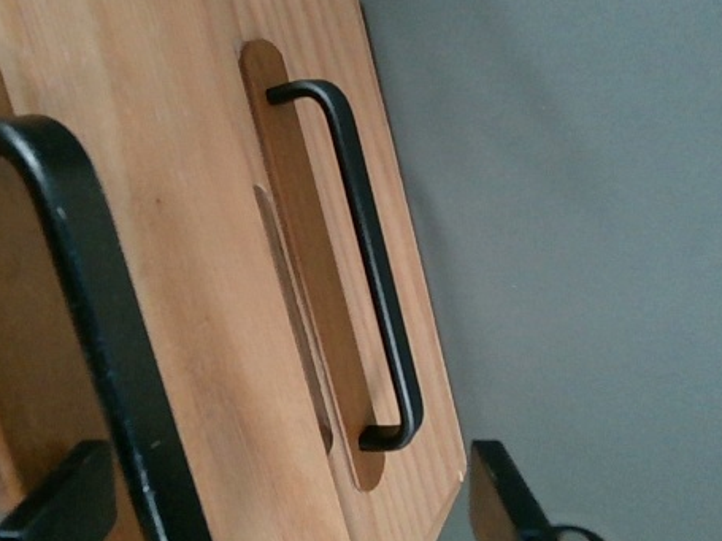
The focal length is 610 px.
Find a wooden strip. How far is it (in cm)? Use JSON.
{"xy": [262, 67], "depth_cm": 25.1}
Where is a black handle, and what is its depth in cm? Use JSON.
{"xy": [37, 145], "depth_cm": 11.0}
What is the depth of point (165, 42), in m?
0.190
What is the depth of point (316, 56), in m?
0.301
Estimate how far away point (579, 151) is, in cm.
33.4
